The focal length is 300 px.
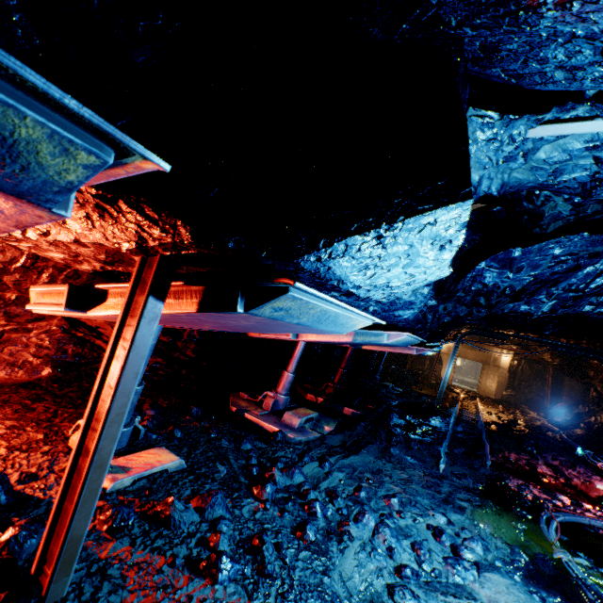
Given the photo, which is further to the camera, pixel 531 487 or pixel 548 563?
pixel 531 487

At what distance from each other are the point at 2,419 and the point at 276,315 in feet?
11.6

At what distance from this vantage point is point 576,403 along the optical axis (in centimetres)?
1595

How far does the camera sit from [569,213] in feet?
13.8

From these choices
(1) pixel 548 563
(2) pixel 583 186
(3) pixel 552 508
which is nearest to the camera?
(2) pixel 583 186

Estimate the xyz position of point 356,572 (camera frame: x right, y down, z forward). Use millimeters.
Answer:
(491, 2415, 2688)

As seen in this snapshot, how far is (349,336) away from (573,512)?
4704 millimetres

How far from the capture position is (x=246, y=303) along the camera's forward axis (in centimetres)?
170

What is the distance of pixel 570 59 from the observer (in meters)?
1.16

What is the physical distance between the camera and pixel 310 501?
132 inches

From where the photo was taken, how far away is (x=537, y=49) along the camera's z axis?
46.1 inches

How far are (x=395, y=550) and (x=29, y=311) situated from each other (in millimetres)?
5428

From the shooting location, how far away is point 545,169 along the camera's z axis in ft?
9.72

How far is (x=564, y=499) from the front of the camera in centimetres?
571

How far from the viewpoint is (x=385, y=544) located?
3121mm

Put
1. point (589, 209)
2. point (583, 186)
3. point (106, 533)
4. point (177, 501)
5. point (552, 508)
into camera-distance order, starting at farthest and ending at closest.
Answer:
point (552, 508), point (589, 209), point (583, 186), point (177, 501), point (106, 533)

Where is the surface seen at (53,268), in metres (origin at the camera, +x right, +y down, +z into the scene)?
(-3.37, -0.44, 4.10)

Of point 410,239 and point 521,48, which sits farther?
point 410,239

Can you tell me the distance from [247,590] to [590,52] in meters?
3.41

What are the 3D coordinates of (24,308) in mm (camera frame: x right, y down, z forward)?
(-3812, 97, 4156)

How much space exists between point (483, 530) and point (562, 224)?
4.66 m

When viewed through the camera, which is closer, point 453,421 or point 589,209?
point 589,209

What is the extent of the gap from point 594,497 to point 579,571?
3.66 meters
